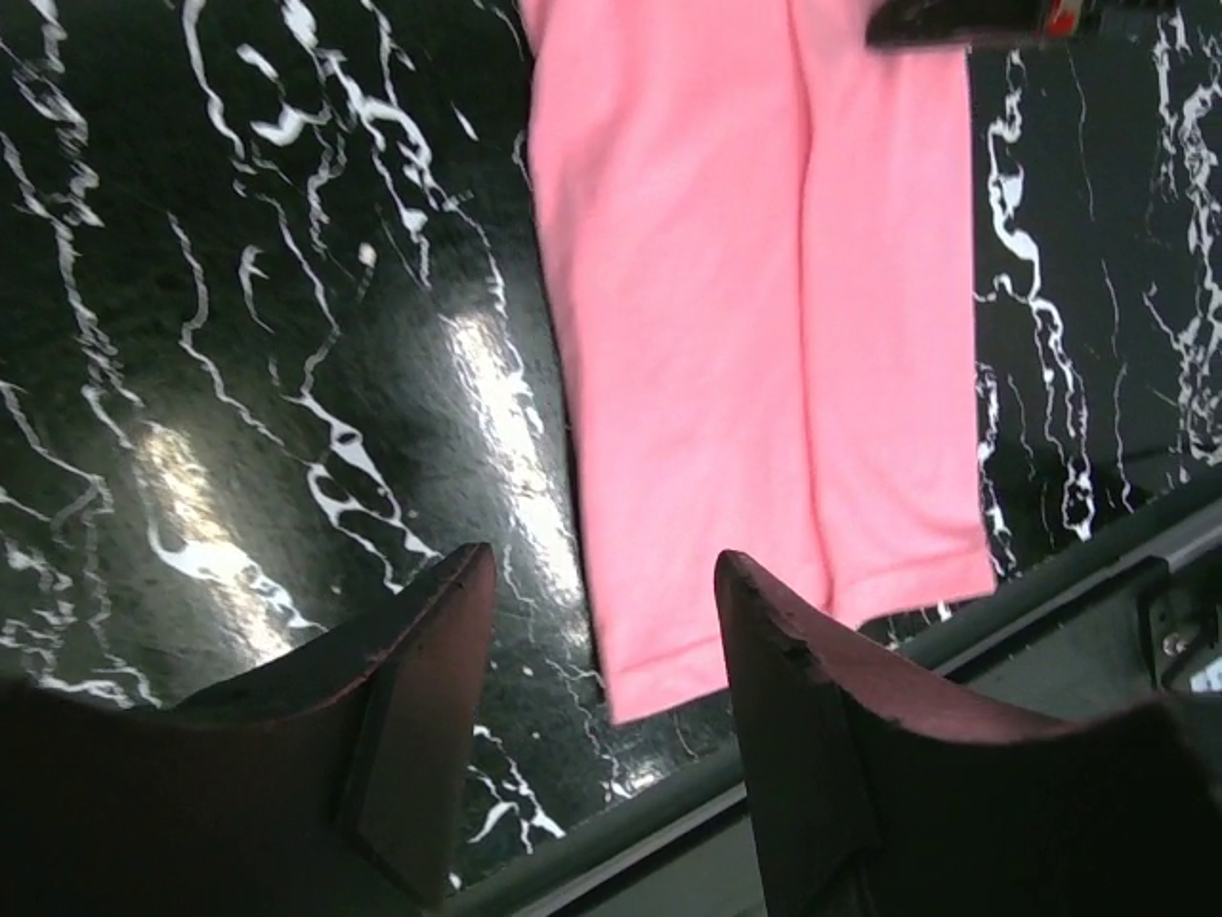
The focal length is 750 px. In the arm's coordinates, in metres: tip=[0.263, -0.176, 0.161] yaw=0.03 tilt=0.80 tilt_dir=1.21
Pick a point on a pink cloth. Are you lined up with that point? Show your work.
Pink cloth: at (753, 180)
Spot straight below the gripper: (465, 461)
Gap right in the picture: about 0.118 m
Gap up in the picture: about 0.114 m
Picture right, in the arm's axes = (cos(yaw), sin(yaw)) = (cos(0.03), sin(0.03)) = (1.000, 0.030)
Picture up, in the arm's axes = (-sin(yaw), cos(yaw)) = (-0.030, 1.000)
Move = gap right * picture right + gap up * picture up = 0.118 * (1.000, 0.030) + 0.114 * (-0.030, 1.000) = (0.115, 0.118) m
New position = tip + move = (0.263, -0.176) + (0.115, 0.118) = (0.378, -0.058) m
Length of the move = sqrt(0.115^2 + 0.118^2) = 0.165 m
Lined up (within 0.02 m)? 0.165 >= 0.02, so no
